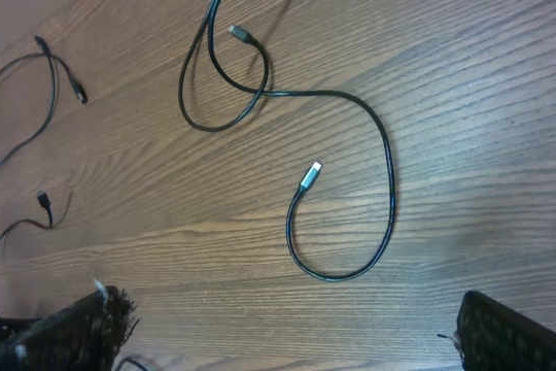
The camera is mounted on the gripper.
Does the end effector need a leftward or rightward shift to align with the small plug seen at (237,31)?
Going by the photo, left.
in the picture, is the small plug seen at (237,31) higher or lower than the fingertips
The small plug seen at (237,31) is higher in the picture.
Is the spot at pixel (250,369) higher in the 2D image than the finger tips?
No.
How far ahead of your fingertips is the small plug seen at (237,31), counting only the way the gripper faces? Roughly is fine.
Roughly 33 centimeters.
